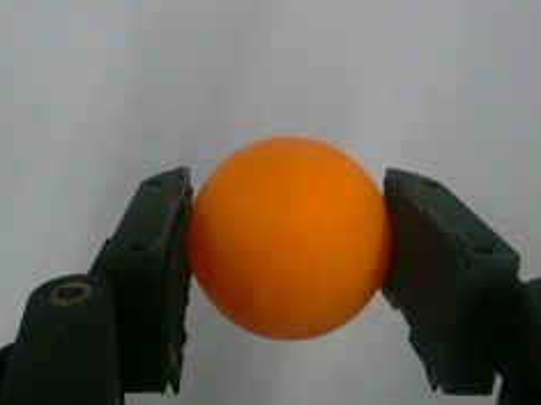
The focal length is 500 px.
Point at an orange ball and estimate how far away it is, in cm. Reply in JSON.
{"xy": [288, 219], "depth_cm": 7.6}
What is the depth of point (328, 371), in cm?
20.2
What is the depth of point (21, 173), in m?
0.243
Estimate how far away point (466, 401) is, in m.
0.191
